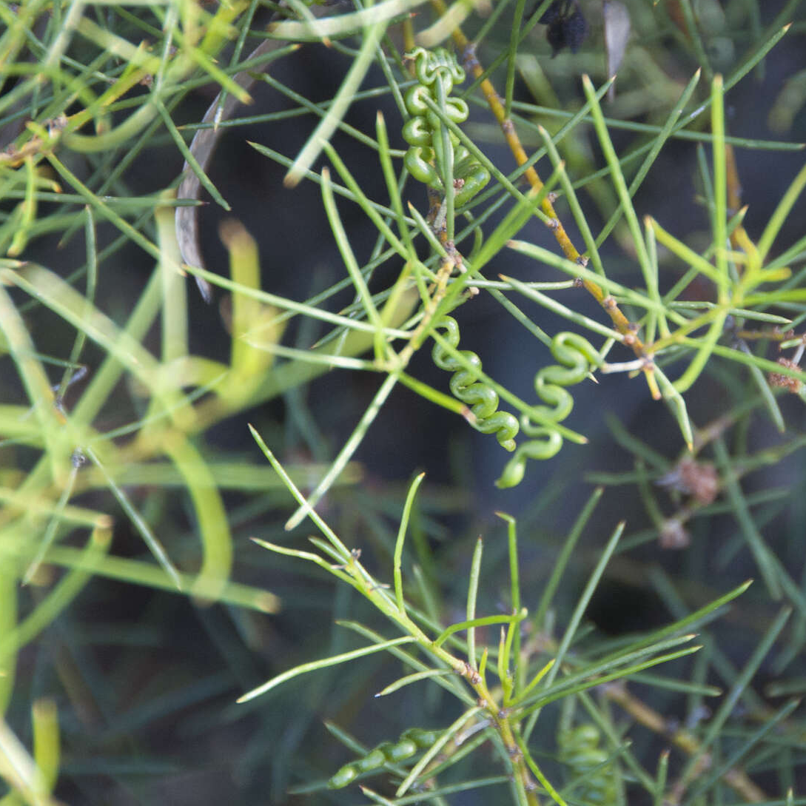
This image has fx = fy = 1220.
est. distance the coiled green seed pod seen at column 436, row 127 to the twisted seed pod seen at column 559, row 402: 47 millimeters
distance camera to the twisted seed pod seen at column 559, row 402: 162 millimeters
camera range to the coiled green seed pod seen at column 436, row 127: 181 millimeters
